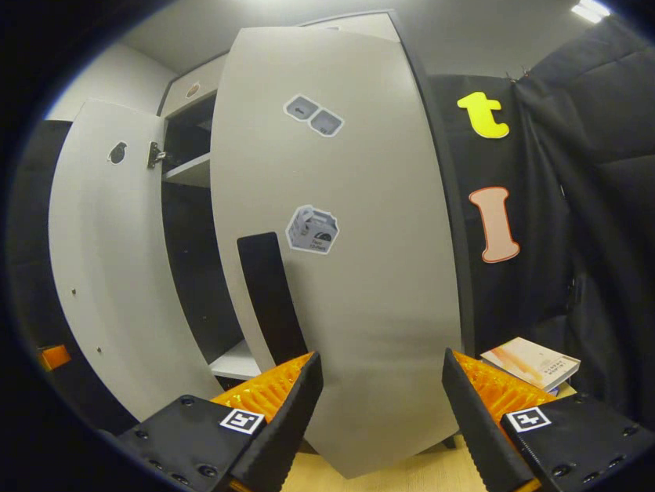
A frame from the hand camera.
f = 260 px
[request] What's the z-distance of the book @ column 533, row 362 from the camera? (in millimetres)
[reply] 413 millimetres
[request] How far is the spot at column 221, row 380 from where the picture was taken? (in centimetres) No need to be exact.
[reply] 43 centimetres
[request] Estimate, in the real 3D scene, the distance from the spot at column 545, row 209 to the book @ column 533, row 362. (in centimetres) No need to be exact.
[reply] 61 centimetres
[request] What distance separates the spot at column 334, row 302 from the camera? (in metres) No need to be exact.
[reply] 0.28 metres
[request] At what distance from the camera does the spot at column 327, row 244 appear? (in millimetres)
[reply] 275 millimetres
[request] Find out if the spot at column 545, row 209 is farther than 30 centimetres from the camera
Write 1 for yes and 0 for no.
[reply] 1
